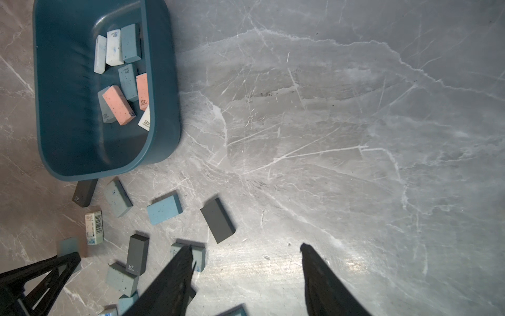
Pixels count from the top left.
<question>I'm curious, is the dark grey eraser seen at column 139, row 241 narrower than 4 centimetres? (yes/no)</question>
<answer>yes</answer>
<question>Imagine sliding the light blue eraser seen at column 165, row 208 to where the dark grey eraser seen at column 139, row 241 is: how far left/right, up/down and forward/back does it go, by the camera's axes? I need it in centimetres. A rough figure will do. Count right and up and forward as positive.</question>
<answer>-4, -4, 1</answer>
